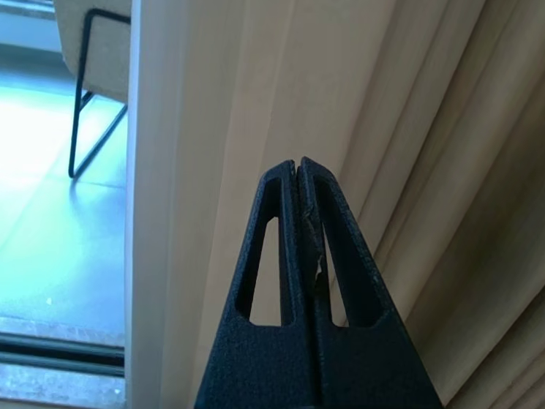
Q1. How far does the camera sit from the curtains located at (226, 76)?
A. 1877 millimetres
B. 870 millimetres
C. 403 millimetres
A1. C.

Q2. How far does the camera sit from the point at (109, 59)?
A. 8441 millimetres
B. 4660 millimetres
C. 1420 millimetres
D. 2572 millimetres
A2. C.

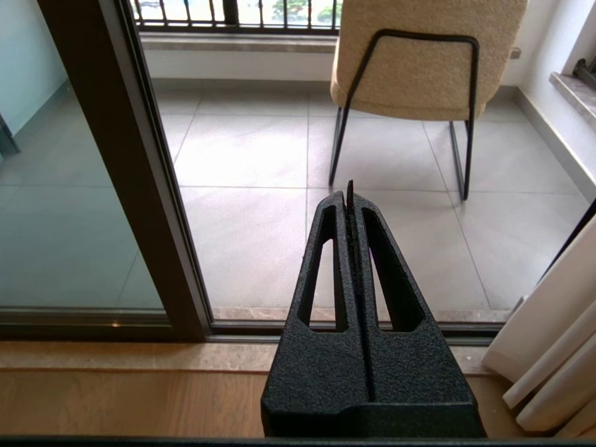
Q3. How far does the camera sit from the point at (41, 29)?
A. 580 millimetres
B. 313 millimetres
A3. A.

Q4. How far does the camera sit from the point at (593, 238)?
A. 686 millimetres
B. 360 millimetres
A4. A.

